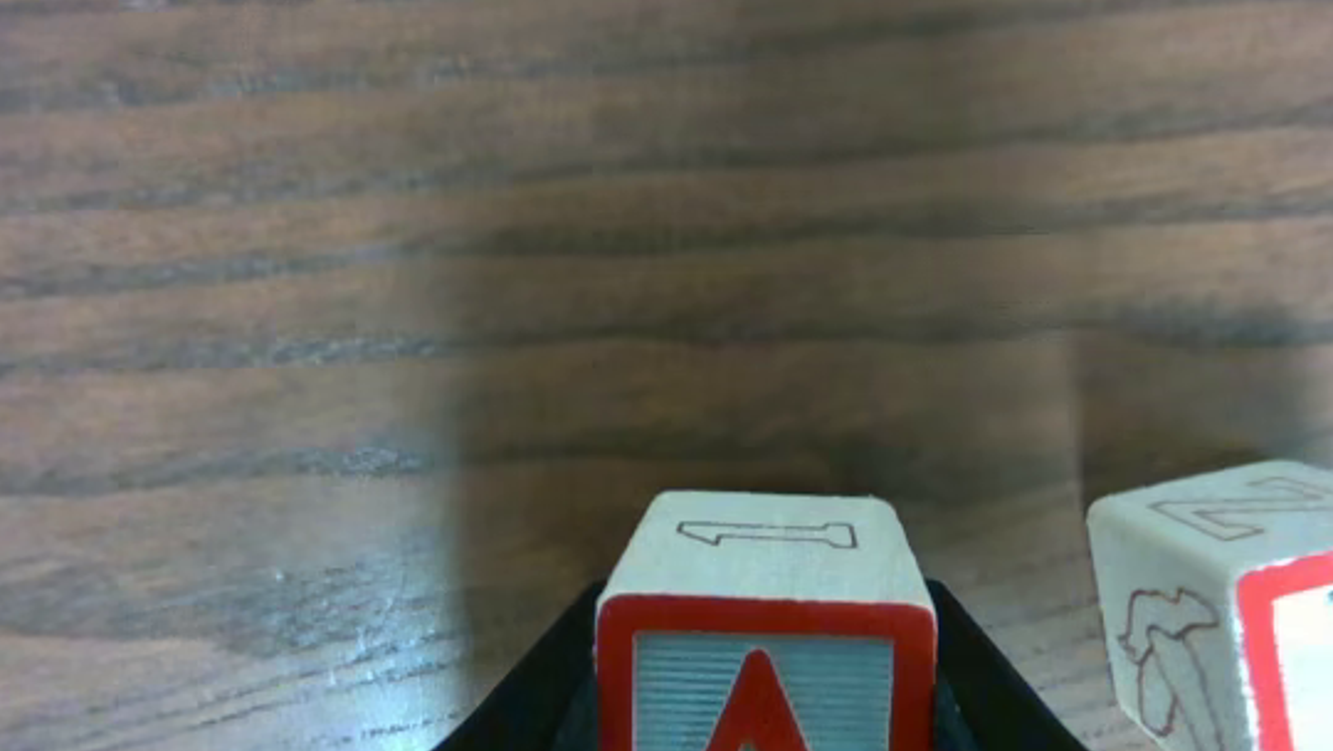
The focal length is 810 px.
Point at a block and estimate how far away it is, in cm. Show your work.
Position in the image: (764, 606)
Endpoints: (596, 637), (934, 637)
Size in the image = 934 - 596 = 338 px
Actual size ≈ 3.0 cm
Distance = focal length · actual size / size in the image = 810 · 3.0 / 338 = 7.2 cm
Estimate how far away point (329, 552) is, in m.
0.101
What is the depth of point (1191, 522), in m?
0.092
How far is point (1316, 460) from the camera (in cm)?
11.1
